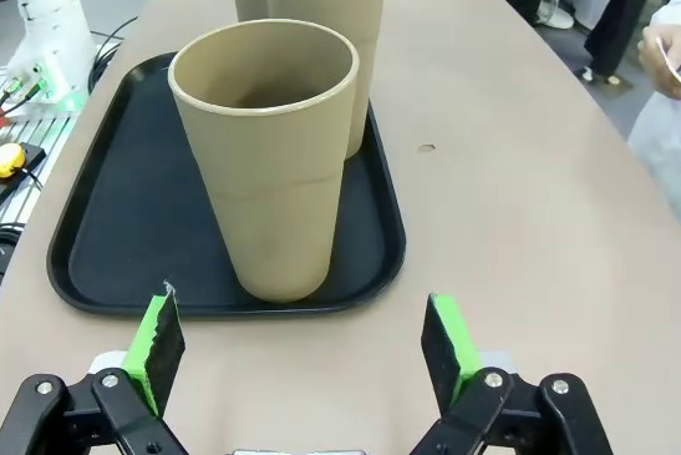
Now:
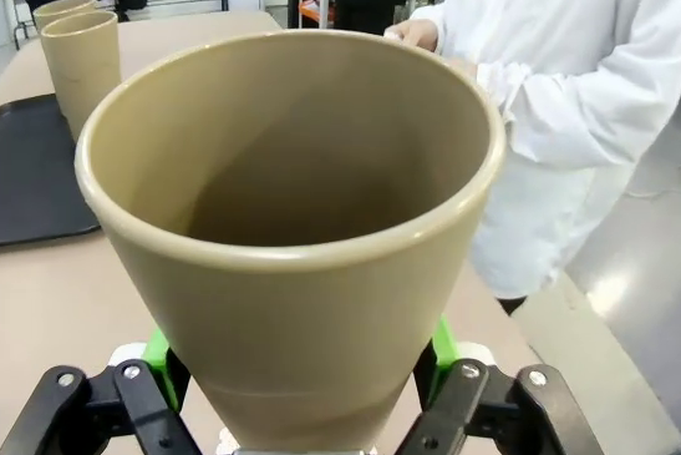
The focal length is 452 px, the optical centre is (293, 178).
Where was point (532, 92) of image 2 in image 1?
out of view
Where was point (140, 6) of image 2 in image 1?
out of view
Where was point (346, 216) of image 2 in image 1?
out of view
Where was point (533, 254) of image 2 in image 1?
out of view
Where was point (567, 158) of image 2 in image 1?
out of view
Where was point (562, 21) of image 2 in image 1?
out of view
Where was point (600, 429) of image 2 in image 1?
out of view
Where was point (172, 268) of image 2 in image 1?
on the gripper
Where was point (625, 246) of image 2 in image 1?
out of view
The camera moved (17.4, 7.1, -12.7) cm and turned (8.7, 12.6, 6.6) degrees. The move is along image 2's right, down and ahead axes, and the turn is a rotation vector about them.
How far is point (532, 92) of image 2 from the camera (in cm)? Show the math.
Same point in image 1: out of view, so can't triangulate
Depth by eye ≈ 48.3 cm
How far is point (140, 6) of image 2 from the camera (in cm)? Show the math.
Same point in image 1: out of view, so can't triangulate
Depth by eye ≈ 364.7 cm
